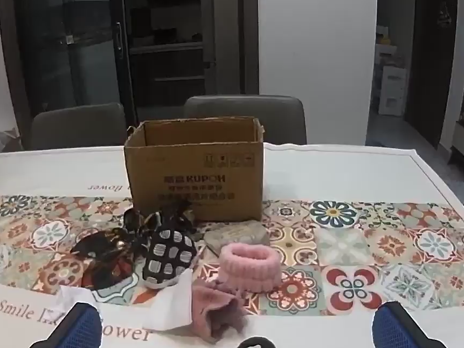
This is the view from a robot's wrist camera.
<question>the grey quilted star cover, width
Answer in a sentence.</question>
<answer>I can't spot any grey quilted star cover.</answer>
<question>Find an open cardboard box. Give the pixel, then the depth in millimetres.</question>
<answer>(196, 172), 543 mm</answer>
